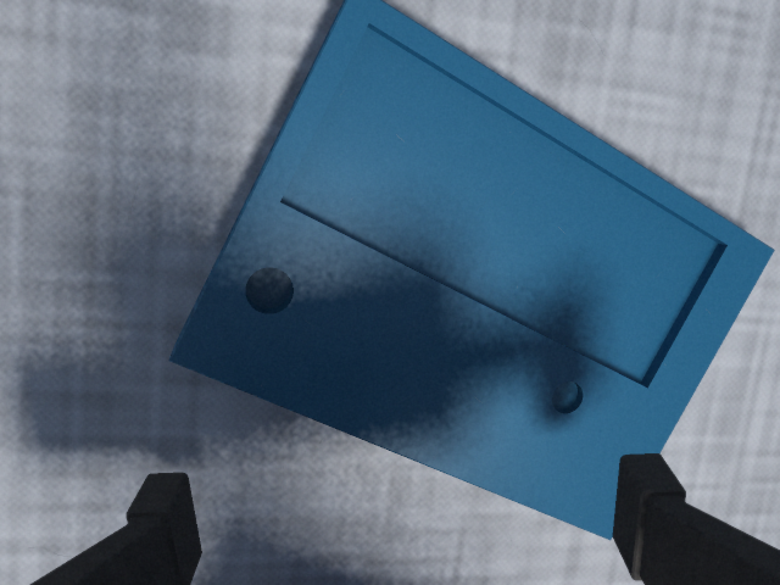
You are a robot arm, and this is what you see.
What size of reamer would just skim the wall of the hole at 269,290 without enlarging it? 1.3 cm
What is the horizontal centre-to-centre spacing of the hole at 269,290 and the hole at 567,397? 10.1 cm
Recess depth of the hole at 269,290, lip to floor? 0.7 cm
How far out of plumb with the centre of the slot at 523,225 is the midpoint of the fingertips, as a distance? 8.1 cm
